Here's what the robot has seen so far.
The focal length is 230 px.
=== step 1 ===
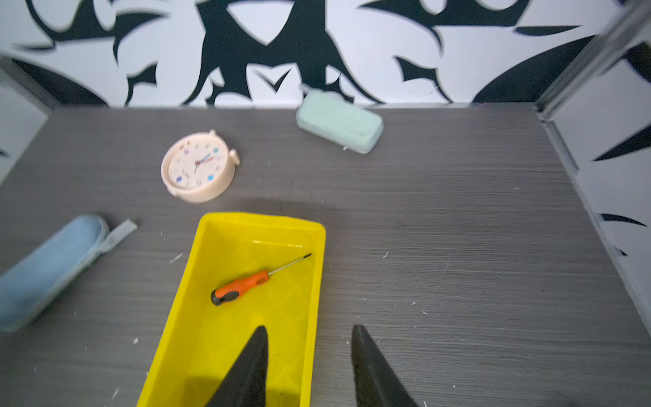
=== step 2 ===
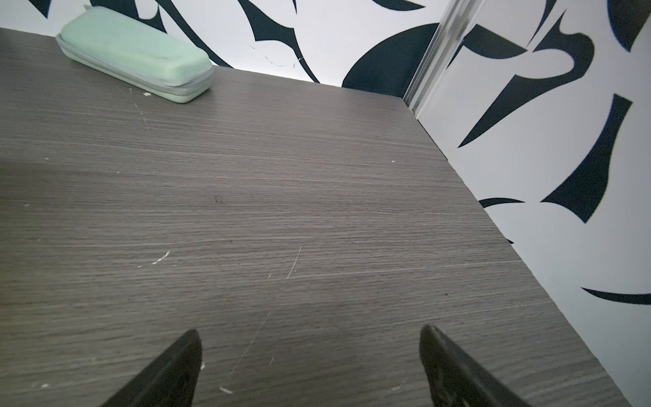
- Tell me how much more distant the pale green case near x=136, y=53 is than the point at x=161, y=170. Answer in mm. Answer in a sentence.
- It's 39 millimetres farther away.
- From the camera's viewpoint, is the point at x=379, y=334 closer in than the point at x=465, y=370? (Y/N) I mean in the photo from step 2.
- N.
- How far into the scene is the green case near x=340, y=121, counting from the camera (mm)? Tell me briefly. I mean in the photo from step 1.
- Roughly 432 millimetres.
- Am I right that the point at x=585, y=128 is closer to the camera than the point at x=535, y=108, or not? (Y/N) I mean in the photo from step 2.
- Y.
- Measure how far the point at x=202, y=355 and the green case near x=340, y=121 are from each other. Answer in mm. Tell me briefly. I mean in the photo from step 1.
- 410 millimetres
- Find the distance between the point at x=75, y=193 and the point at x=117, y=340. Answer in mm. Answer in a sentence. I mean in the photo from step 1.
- I'd say 304 millimetres.
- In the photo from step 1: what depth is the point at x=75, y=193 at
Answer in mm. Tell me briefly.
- 452 millimetres, roughly.
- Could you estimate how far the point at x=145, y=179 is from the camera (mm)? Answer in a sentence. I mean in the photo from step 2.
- The camera is 191 millimetres from the point at x=145, y=179.
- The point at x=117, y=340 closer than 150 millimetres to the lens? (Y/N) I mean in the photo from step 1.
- N.
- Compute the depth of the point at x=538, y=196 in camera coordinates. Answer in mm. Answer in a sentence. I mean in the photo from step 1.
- The depth is 383 millimetres.
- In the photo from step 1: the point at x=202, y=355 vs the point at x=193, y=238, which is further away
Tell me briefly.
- Farther: the point at x=193, y=238
